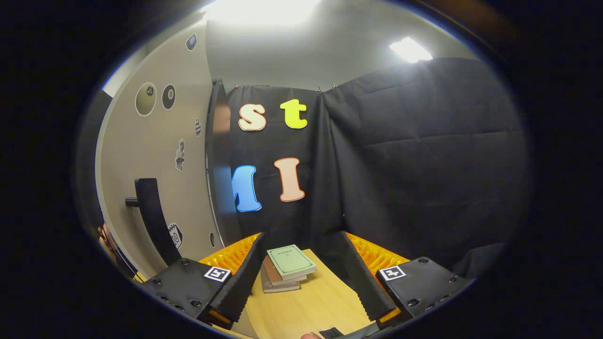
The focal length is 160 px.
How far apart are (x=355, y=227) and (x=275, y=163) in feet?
2.084

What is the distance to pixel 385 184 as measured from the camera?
0.694 metres

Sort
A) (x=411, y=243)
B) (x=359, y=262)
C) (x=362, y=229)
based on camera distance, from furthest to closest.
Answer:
(x=362, y=229) → (x=411, y=243) → (x=359, y=262)

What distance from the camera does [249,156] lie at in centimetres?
80.7

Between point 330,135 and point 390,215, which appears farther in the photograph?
point 330,135

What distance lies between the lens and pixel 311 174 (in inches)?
37.42

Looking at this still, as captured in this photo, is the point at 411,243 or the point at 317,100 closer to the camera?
the point at 411,243

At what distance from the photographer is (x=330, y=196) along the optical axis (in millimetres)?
900

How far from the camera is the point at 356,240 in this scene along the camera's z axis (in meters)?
0.116

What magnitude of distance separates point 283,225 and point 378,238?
0.549 m

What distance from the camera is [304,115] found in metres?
0.999

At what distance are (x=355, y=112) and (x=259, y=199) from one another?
0.812m

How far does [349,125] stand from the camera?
2.844 ft

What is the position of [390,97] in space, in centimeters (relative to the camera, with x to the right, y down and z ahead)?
(48.8, -47.5, 64.0)

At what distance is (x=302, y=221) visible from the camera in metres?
0.879

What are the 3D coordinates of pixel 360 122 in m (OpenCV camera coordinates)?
(0.343, -0.337, 0.804)

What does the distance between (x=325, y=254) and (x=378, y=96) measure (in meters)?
1.152
